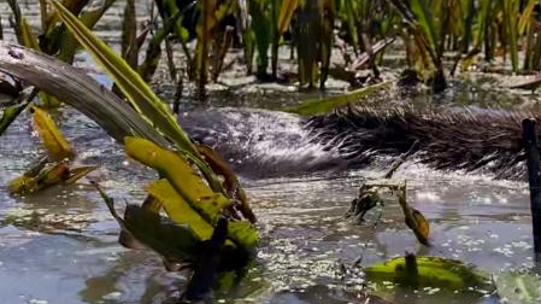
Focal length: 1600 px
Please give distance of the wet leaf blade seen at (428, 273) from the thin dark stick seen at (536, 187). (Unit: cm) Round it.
The distance is about 15 centimeters.
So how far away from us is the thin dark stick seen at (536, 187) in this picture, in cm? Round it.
The thin dark stick seen at (536, 187) sits about 132 centimeters away.
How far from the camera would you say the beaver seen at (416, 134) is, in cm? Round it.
184 centimeters or so.
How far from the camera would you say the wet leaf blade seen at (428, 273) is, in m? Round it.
Roughly 1.22 meters from the viewpoint.
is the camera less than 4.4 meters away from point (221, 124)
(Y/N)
Y.
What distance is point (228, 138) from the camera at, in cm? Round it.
Roughly 186 centimeters from the viewpoint.
